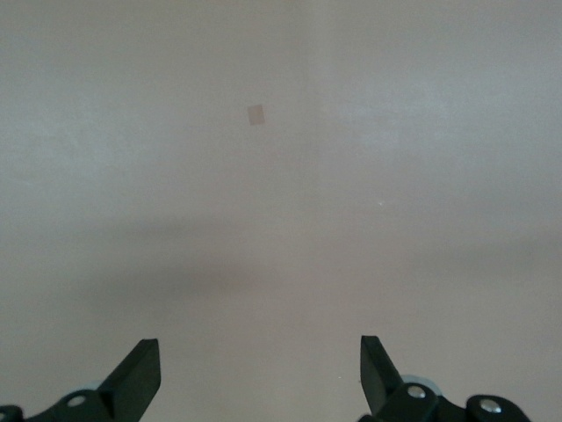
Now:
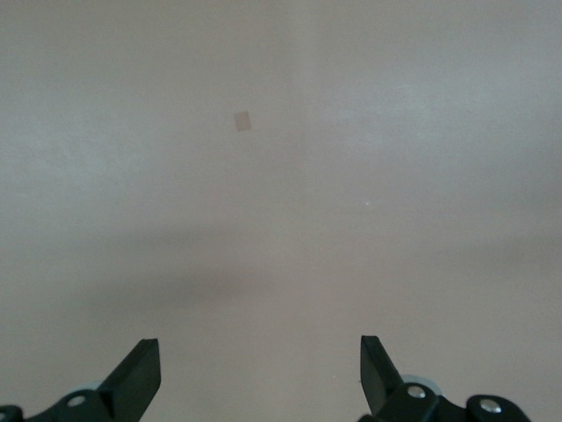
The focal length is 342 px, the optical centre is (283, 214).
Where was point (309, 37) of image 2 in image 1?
[328, 30]
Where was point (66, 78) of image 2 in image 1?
[75, 64]
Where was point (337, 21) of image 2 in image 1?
[357, 15]
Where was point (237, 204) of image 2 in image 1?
[247, 200]
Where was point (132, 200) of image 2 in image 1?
[139, 192]
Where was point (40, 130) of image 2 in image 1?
[47, 117]
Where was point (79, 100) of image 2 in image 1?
[88, 87]
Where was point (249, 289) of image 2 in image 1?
[257, 287]
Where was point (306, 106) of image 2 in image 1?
[321, 102]
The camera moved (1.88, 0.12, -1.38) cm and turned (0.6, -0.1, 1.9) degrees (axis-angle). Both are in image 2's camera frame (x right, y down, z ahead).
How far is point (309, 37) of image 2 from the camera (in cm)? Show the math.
Match in image 1: (328, 30)
Lens distortion: small
Without the rotation = (328, 30) rotated by (-0.6, 0.1, -1.9) degrees = (322, 33)
Parallax in x = 322 - 309 = 13 px
Pixels from centre = 322 - 283 = 39 px
Depth = (focal length * move right - pixels from centre * move ahead) / parallax = (342 * 1.88 - 39 * (-1.38)) / 13 = (642.96 - (-53.82)) / 13 = 696.78 / 13 = 53.6 cm
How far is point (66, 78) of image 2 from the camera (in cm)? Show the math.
Match in image 1: (75, 64)
Lens distortion: small
Without the rotation = (75, 64) rotated by (-0.6, 0.1, -1.9) degrees = (72, 75)
Parallax in x = 72 - 66 = 6 px, too small to triangulate
Depth by eye ~ 54.3 cm
